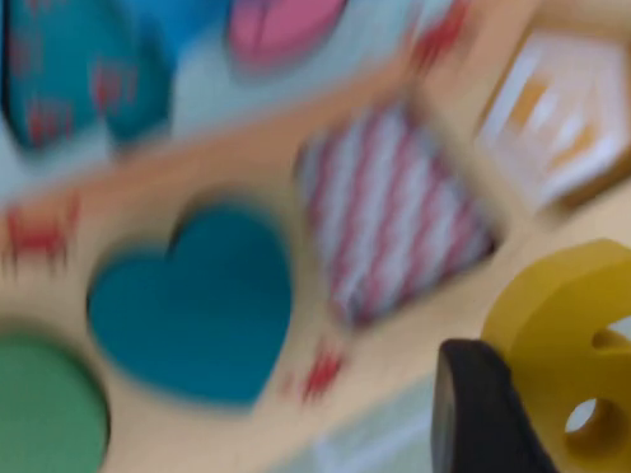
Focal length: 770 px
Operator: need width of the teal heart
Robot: Something like 41 millimetres.
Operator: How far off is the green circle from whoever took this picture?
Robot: Approximately 154 millimetres.
